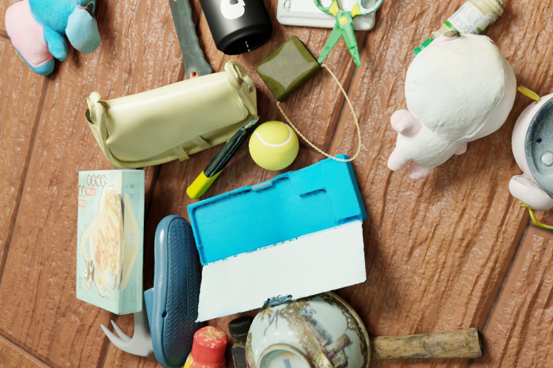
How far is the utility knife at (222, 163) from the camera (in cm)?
78.5
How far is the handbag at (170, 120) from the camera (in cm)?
76.1
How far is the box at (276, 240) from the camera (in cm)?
75.9
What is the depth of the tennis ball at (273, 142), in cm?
75.7
